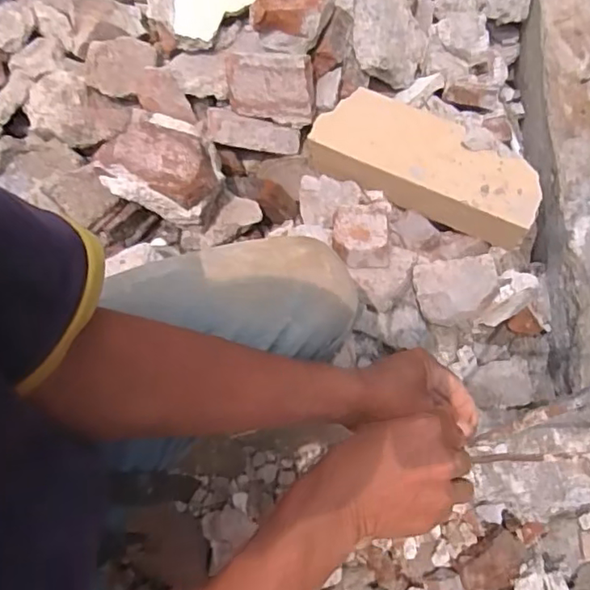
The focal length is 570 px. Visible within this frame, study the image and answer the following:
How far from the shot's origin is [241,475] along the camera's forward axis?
0.70 metres

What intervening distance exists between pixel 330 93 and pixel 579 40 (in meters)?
0.42

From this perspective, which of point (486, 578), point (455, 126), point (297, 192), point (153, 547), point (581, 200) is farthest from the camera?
point (297, 192)

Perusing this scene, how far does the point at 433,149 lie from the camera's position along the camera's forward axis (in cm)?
83.3

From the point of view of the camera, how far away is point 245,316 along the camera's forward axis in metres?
0.45

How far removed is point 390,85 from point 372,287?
392mm

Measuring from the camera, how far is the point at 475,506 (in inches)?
25.75

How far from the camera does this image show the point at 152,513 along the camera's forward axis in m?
0.68

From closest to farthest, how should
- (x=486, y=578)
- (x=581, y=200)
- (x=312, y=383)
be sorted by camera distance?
1. (x=312, y=383)
2. (x=486, y=578)
3. (x=581, y=200)

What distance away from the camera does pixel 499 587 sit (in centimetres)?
60.5

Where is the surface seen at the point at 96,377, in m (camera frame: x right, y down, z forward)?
(-0.112, 0.048, 0.349)

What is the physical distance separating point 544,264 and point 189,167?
0.55 meters

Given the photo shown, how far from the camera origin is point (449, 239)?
0.90 meters

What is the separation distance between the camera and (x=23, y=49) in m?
0.98

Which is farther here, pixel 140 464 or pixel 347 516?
pixel 140 464

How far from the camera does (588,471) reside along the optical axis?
2.108 ft

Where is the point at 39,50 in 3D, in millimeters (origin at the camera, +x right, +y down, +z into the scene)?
(-396, -387, 971)

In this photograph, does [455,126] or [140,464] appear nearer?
[140,464]

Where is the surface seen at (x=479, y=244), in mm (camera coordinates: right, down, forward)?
(297, -80, 874)

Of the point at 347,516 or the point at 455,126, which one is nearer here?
the point at 347,516

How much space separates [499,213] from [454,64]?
0.35 m

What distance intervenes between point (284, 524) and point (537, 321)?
0.57m

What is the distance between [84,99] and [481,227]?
64.7cm
